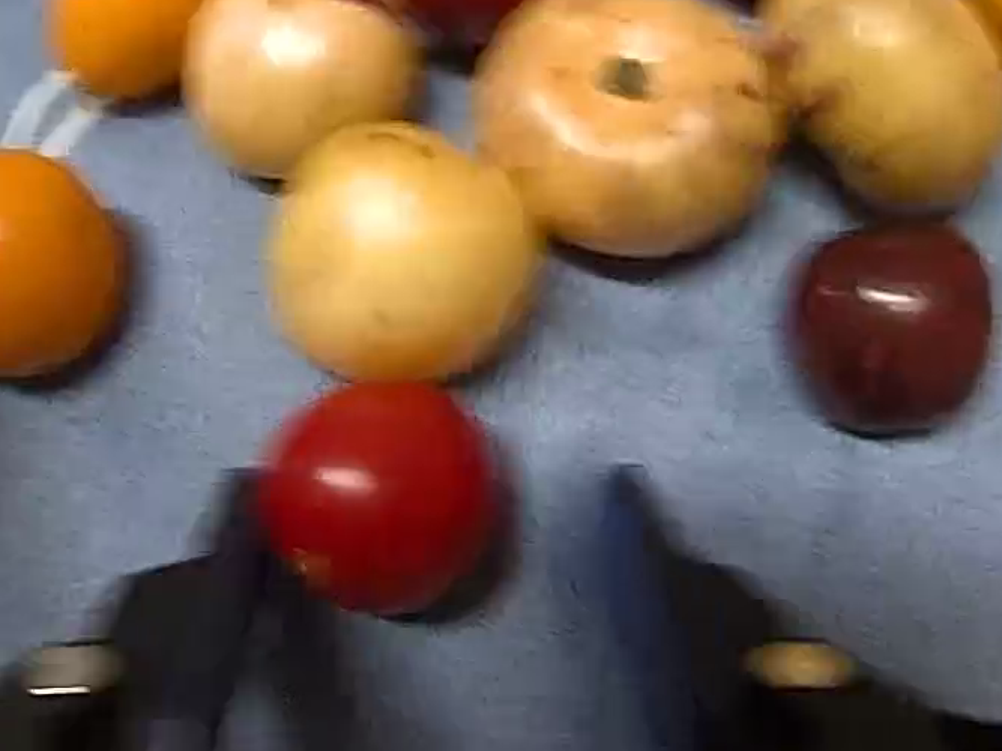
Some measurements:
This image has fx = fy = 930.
width of the red tomato located at (x=379, y=494) in scene: 0.030 m
the pale yellow fruit located at (x=404, y=250)–the red tomato located at (x=379, y=494) distance: 0.031 m
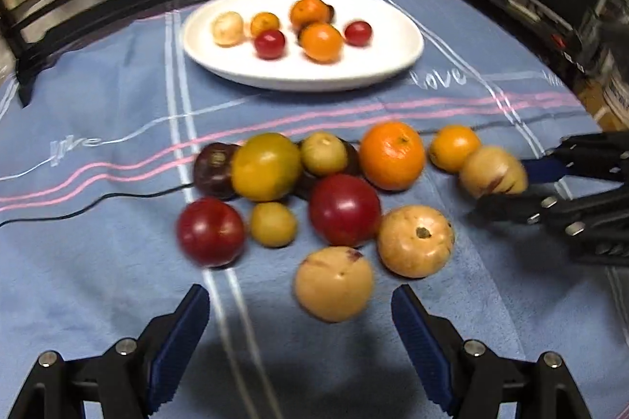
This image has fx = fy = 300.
the red cherry-like fruit located at (x=209, y=228)–the large tan fruit located at (x=335, y=278) distance: 0.069 m
